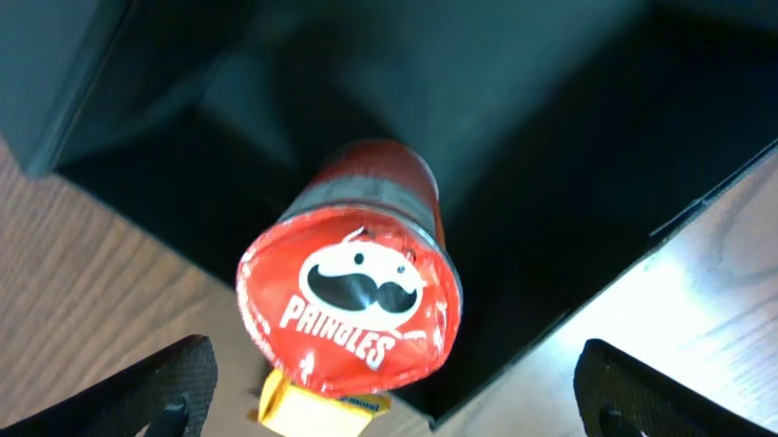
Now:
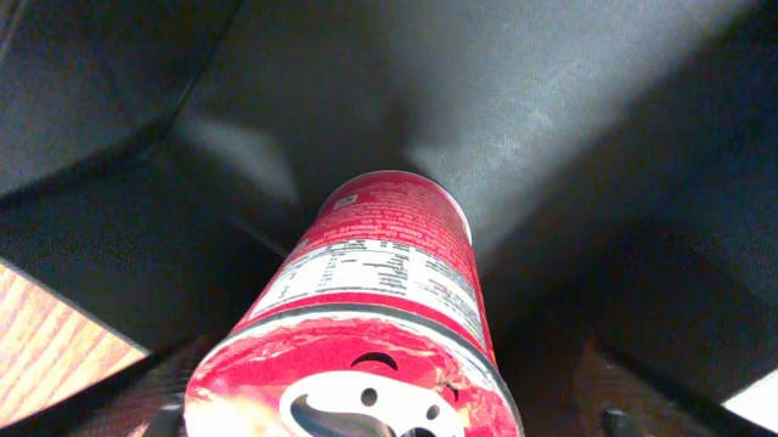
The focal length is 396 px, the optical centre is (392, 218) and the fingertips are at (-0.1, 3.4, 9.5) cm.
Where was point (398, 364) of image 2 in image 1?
[376, 237]
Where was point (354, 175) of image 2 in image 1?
[343, 143]
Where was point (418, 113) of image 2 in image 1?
[393, 97]
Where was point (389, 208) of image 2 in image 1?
[371, 158]
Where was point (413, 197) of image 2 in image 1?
[389, 153]
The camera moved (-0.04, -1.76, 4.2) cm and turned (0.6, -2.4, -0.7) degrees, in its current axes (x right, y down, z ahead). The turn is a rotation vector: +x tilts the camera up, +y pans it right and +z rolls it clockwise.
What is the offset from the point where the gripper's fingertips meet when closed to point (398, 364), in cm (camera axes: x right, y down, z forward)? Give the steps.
In image 1: (376, 237)
Lens distortion: small
Without the rotation = (376, 237) rotated by (-0.6, 2.4, 0.7) degrees = (392, 241)
Shift in y = 241 - 364 = -123 px
Pixels from centre = 241 - 218 = 23 px
Depth = (focal length × move down - pixels from centre × move ahead) / shift = (396 × (-1.76) - 23 × 4.2) / (-123) = (-696.96 - 96.6) / (-123) = -793.56 / (-123) = 6.5 cm
Right of the camera = (x - centre x) × depth / focal length = (398 - 392) × 6.5 / 396 = 0.1 cm
Down from the camera = (y - centre y) × depth / focal length = (364 - 218) × 6.5 / 396 = 2.4 cm
From the fingertips = (right, down, depth) - fingertips = (0.1, 2.4, 6.5) - (-0.1, 3.4, 9.5) = (0.2, -1.0, -3.0) cm
Between the fingers? no
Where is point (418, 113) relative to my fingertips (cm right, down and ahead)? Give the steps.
In image 1: (393, 97)
Lens distortion: small, but the point shifts too little to triangulate reliably
Depth by eye ≈ 15.4 cm
Right of the camera = (x - centre x) × depth / focal length = (418 - 392) × 15.4 / 396 = 1.0 cm
Down from the camera = (y - centre y) × depth / focal length = (113 - 218) × 15.4 / 396 = -4.1 cm
From the fingertips = (right, down, depth) - fingertips = (1.0, -4.1, 15.4) - (-0.1, 3.4, 9.5) = (1.1, -7.5, 5.9) cm
Between the fingers? no
